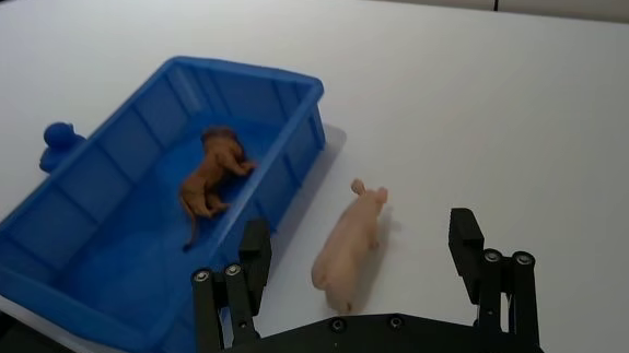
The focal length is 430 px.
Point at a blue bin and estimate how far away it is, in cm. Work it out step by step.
Pixel: (92, 258)
Opposite edges: (73, 331), (237, 64)
Size in pixels = √((237 − 73)² + (331 − 64)²) = 313 px
True size ≈ 24.9 cm
Distance = focal length × true size ÷ size in pixels = 430 × 24.9 ÷ 313 = 34.2 cm
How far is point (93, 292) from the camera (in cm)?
34.5
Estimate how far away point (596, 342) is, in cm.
27.4
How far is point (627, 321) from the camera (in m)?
0.280
